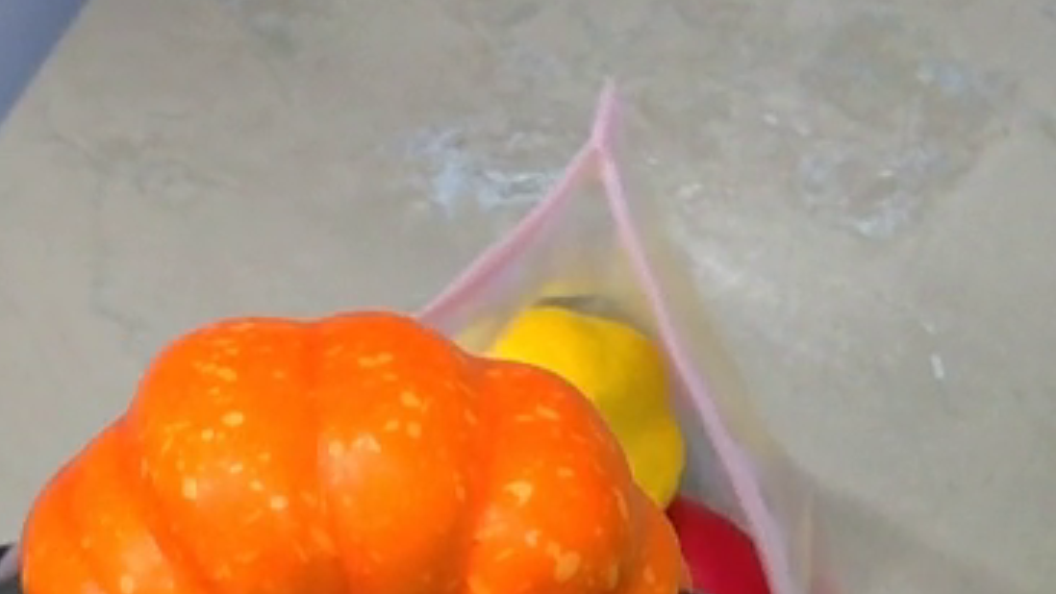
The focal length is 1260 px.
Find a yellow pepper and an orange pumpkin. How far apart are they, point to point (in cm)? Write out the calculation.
Yellow pepper: at (607, 358), depth ~ 32.0 cm
Orange pumpkin: at (353, 557), depth ~ 12.4 cm
Gap in the image plane ~ 6.6 cm
Depth gap = 32.0 - 12.4 = 19.6 cm
Distance = sqrt(gap in the image plane**2 + depth gap**2) = sqrt(6.6**2 + 19.6**2) = 20.7 cm
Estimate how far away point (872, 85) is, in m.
0.462
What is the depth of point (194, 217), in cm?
55.1
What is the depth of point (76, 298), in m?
0.562
